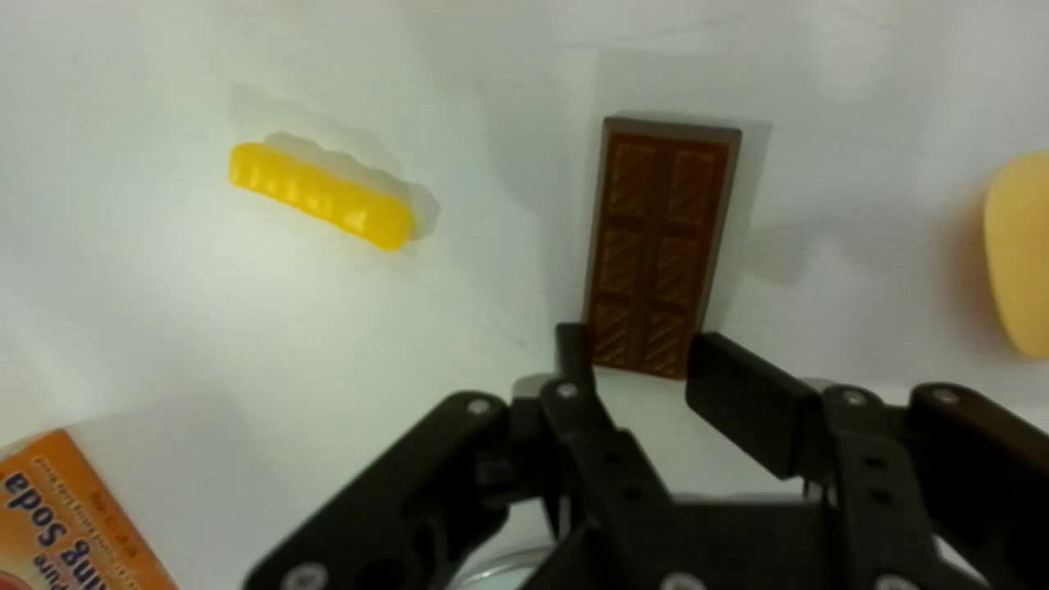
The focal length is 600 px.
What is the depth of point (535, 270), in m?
0.176
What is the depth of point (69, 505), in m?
0.233
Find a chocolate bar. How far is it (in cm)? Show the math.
Location: (660, 238)
Edge pixels: (646, 374), (673, 123)
Size in the image = sqrt((673 - 646)**2 + (374 - 123)**2) = 252 px
Physical size ~ 6.5 cm
Depth = focal length * physical size / size in the image = 600 * 6.5 / 252 = 15.5 cm
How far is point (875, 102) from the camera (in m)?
0.142
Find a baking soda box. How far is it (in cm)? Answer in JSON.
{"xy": [74, 525], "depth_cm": 23.2}
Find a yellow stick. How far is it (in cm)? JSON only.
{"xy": [321, 195], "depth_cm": 16.9}
